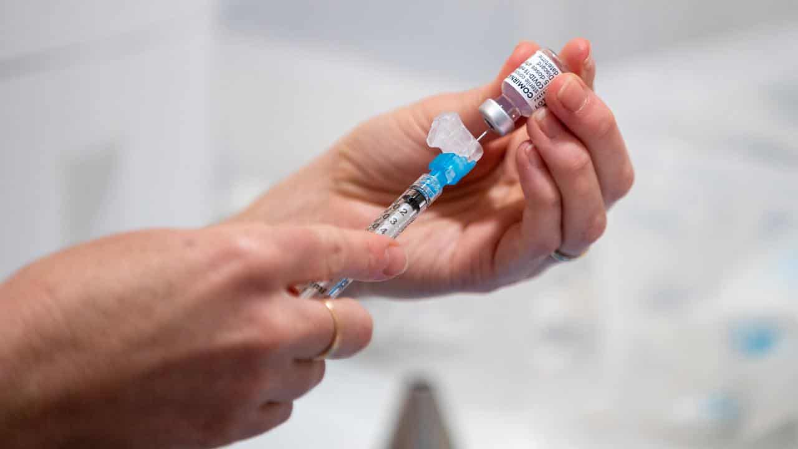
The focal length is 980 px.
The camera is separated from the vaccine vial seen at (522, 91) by 36 centimetres.
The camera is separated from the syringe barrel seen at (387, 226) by 37 centimetres.
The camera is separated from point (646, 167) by 56 centimetres.
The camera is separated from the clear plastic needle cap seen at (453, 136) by 37 centimetres.
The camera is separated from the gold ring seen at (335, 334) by 32 centimetres.
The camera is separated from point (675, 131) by 56 centimetres.
